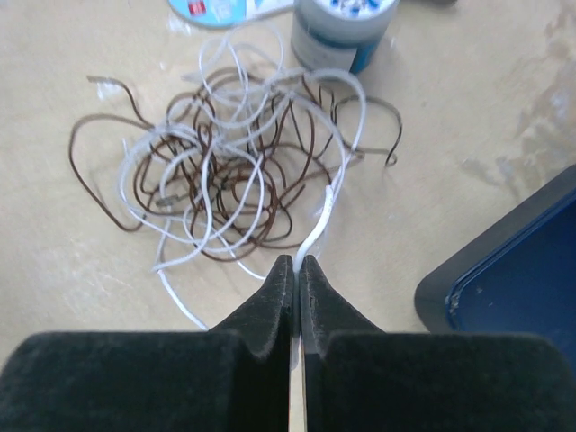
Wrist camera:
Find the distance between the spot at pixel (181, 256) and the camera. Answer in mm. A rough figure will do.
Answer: 271
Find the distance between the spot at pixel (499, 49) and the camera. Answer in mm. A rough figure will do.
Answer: 301
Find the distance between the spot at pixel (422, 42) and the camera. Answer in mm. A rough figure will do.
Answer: 300
